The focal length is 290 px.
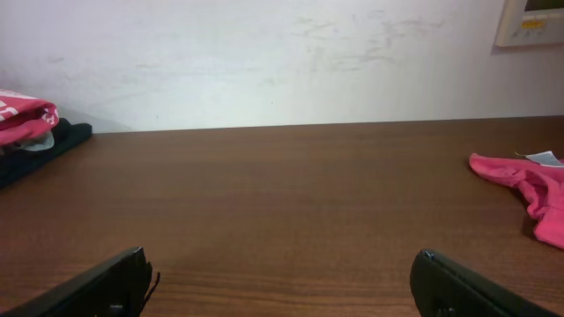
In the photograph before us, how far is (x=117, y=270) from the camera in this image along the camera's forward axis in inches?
3.06

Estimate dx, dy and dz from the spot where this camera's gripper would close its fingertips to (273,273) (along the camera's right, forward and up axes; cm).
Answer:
(-0.6, 19.8, -8.4)

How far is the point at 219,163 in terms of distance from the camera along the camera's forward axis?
0.502m

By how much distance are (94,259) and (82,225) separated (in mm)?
79

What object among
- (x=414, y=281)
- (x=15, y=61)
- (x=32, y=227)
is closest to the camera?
(x=414, y=281)

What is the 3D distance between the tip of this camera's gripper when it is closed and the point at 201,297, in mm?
219

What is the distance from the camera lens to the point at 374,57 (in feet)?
1.782

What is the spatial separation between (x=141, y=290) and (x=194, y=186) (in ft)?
1.193

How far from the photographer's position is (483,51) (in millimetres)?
521

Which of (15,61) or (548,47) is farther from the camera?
(15,61)

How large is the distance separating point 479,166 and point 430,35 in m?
0.257

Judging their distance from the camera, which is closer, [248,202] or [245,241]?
[245,241]

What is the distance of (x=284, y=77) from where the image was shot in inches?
22.69

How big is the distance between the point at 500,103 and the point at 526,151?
0.510 feet

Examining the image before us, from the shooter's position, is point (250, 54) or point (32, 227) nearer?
point (32, 227)

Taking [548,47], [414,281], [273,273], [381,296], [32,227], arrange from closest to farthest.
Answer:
1. [414,281]
2. [381,296]
3. [273,273]
4. [32,227]
5. [548,47]

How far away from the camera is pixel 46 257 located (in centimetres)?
33.5

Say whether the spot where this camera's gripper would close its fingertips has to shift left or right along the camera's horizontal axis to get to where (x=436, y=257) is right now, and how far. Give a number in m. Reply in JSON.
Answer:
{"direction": "right", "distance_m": 0.046}

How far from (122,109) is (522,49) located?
31.82 inches

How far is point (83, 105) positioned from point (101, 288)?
715 millimetres

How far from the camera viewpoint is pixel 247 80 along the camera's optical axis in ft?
1.918

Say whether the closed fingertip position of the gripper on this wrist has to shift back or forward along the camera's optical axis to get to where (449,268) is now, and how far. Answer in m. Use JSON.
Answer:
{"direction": "back", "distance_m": 0.018}

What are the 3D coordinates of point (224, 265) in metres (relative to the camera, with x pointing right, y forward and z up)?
(-0.059, 0.305, -0.116)

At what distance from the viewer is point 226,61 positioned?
0.568m

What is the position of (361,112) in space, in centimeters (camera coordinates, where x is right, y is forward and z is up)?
(17.2, 59.9, 9.5)

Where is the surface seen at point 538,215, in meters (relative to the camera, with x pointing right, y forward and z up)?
(0.296, 0.323, -0.066)

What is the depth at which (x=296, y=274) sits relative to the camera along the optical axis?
0.289 m
